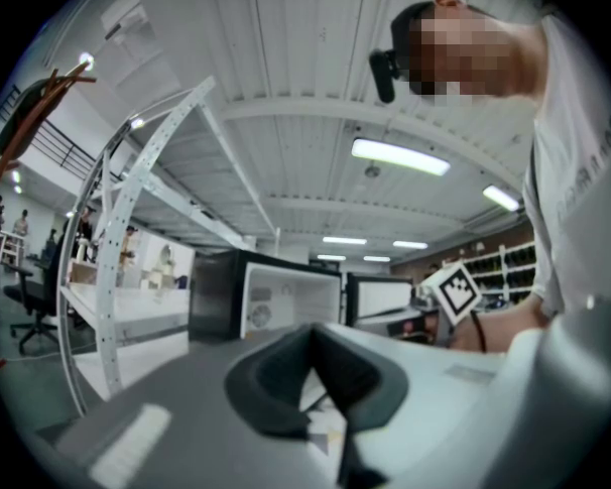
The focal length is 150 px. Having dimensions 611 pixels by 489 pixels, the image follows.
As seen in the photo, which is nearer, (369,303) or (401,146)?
(369,303)

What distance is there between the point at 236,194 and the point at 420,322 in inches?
49.18

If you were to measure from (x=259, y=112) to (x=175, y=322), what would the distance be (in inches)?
65.09

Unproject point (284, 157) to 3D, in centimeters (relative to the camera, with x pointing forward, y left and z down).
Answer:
(191.0, 28.4, -117.9)

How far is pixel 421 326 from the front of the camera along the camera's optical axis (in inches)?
6.24

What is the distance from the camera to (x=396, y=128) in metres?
1.098

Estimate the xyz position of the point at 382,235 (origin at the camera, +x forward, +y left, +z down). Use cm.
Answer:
(426.0, -231.0, -28.3)

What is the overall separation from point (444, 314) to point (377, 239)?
4610mm

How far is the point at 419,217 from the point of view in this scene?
283.8 centimetres

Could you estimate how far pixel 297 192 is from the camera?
2.666 metres

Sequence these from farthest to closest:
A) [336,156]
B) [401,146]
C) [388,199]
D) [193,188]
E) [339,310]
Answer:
[388,199] → [336,156] → [401,146] → [193,188] → [339,310]

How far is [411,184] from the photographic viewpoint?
2084 mm

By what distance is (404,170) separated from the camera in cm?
185.5

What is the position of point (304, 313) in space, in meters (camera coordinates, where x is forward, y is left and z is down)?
(0.575, 0.003, 0.275)

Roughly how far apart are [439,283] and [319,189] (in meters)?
2.590

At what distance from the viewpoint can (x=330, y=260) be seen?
483.7 centimetres

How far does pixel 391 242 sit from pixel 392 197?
222.1cm

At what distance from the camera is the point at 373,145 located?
123.2cm

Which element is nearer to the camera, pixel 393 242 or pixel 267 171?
pixel 267 171

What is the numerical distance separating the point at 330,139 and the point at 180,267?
146.36 inches

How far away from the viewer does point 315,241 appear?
4.530 meters

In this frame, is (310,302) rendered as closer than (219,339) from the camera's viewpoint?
No

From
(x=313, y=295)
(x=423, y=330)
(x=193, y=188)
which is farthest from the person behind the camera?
(x=193, y=188)
